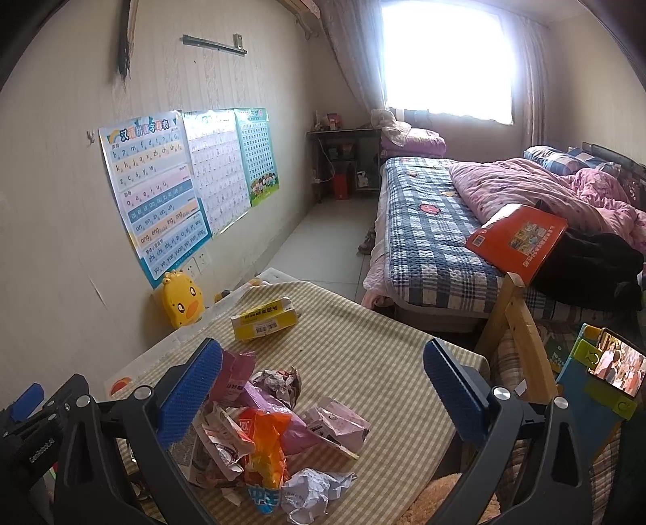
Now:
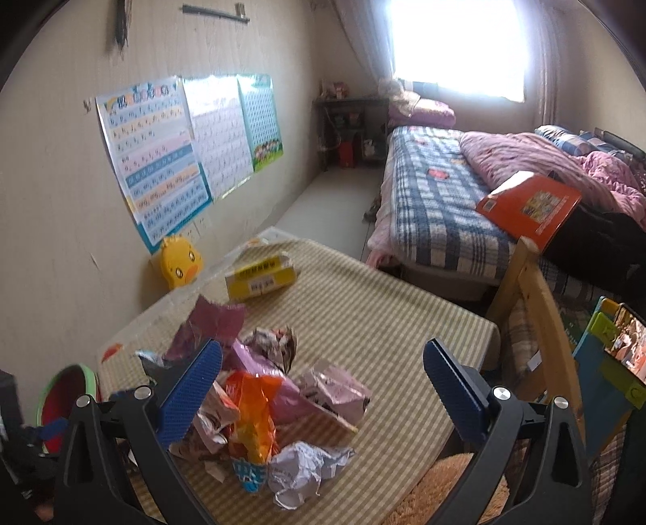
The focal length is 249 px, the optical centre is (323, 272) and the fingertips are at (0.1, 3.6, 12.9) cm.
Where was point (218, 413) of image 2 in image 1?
[234, 446]
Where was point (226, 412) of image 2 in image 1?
[242, 445]
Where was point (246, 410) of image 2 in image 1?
[259, 443]
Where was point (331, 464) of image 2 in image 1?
[336, 487]
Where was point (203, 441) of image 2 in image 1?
[221, 470]
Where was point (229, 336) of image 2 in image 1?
[242, 379]
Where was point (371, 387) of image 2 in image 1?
[369, 420]
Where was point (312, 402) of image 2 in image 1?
[317, 434]
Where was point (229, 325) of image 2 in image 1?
[242, 371]
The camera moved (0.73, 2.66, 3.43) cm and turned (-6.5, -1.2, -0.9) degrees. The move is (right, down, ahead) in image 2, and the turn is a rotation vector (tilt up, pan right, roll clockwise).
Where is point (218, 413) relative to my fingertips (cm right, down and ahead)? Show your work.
Same point in image 1: (234, 446)
Lens distortion: too large to triangulate
Depth by eye ≈ 19.5 cm
Right of the camera ≈ -10.1 cm
Down from the camera ≈ 13.5 cm
Offset = (right, down, depth) − fingertips = (-10.1, 13.5, 19.5) − (0.1, 3.6, 12.9) = (-10.2, 9.9, 6.6) cm
Would closing now pinch that exact spot? no
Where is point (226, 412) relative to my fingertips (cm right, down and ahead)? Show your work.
Same point in image 1: (242, 445)
Lens distortion: too large to triangulate
Depth by eye ≈ 19.4 cm
Right of the camera ≈ -9.1 cm
Down from the camera ≈ 13.1 cm
Offset = (right, down, depth) − fingertips = (-9.1, 13.1, 19.4) − (0.1, 3.6, 12.9) = (-9.2, 9.5, 6.5) cm
Would closing now pinch that exact spot? no
